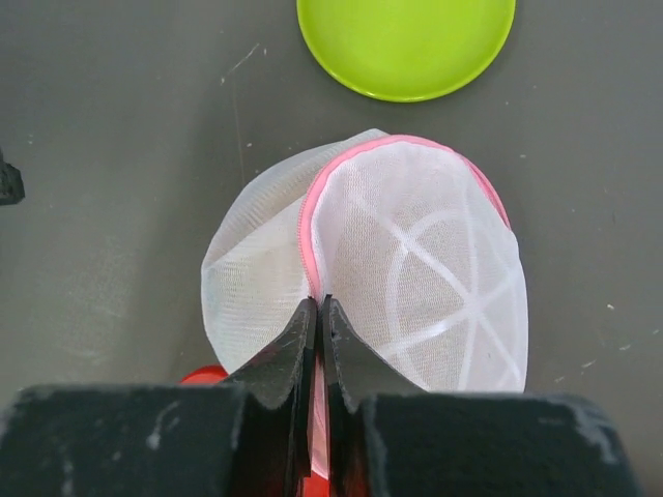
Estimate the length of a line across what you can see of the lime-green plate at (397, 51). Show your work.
Actual span ≈ 13.0 cm
Opposite edges: (310, 50), (499, 50)
Span in pixels = 499 − 310 = 189 px
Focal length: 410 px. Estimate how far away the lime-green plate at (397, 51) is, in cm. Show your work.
Distance from the camera = focal length × actual span / span in pixels = 410 × 13.0 / 189 = 28.2 cm
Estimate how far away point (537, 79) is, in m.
0.291
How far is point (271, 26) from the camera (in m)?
0.302
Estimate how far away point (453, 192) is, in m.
0.197
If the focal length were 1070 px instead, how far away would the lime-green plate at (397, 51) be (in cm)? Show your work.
Distance from the camera = focal length × actual span / span in pixels = 1070 × 13.0 / 189 = 73.6 cm
